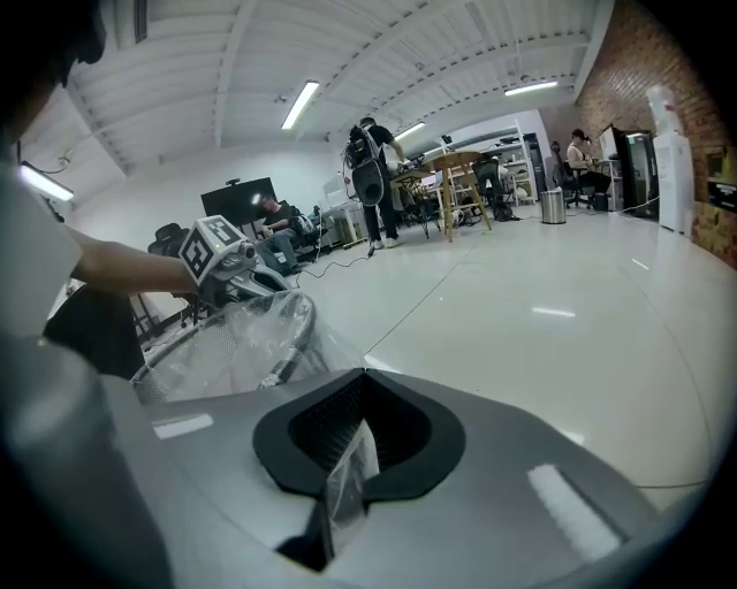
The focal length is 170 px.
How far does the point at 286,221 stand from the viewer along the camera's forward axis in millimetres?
2577

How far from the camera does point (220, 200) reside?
2.156 meters

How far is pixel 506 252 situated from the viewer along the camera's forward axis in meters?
0.822

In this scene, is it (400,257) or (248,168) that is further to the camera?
(248,168)

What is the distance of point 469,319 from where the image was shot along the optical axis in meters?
0.453

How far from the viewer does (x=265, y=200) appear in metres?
2.454

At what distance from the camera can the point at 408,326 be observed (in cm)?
51.7

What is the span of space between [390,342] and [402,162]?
1983 millimetres

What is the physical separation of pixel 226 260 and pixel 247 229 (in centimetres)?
330.9

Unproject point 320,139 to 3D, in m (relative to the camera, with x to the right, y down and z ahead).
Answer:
(-1.196, -3.807, 3.508)

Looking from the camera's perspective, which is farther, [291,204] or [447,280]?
[291,204]

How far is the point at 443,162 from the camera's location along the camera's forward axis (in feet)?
4.056

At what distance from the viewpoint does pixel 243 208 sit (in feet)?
7.973

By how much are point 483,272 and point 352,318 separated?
60.8cm

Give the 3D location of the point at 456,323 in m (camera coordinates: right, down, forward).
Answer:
(0.250, 0.096, 0.455)

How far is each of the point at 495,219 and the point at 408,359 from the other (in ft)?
7.705

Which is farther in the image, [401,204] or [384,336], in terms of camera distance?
[401,204]
